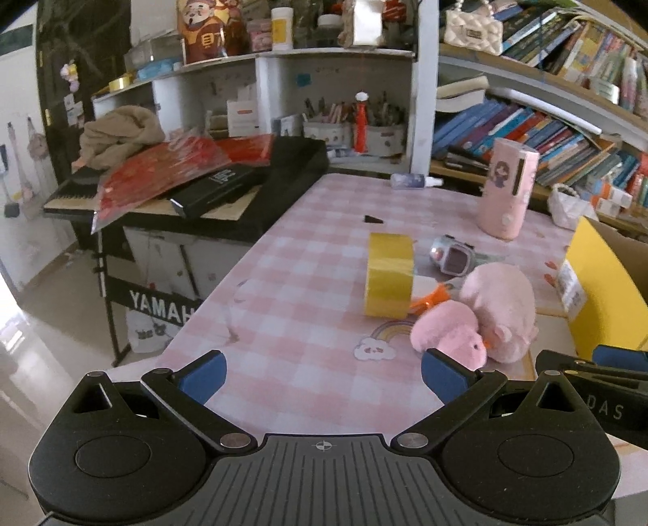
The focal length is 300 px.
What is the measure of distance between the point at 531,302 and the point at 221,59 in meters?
0.87

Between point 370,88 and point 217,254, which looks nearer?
point 370,88

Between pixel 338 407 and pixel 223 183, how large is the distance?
0.42m

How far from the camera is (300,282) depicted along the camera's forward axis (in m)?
0.36

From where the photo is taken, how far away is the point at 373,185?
0.62 m

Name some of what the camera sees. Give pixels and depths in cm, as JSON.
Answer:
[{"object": "yellow tape roll", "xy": [388, 275], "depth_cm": 26.9}, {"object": "small watch-like gadget", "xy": [452, 259], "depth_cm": 34.7}, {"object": "worktop", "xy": [307, 259], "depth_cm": 40.3}, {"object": "Yamaha keyboard", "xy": [161, 202], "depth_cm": 53.7}]

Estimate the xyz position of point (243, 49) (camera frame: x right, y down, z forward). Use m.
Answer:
(-0.227, -0.638, 0.637)

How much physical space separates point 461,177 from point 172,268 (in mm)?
1110

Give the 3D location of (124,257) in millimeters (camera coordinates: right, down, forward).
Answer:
(-1121, -120, 1425)

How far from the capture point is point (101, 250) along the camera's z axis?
932 millimetres

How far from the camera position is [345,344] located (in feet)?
0.95

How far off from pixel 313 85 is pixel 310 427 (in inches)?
37.23

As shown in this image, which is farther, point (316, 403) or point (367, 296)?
point (367, 296)

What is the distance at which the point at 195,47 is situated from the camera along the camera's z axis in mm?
581

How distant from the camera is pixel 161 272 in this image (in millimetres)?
1176

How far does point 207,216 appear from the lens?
49.1cm

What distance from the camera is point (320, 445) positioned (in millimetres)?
59
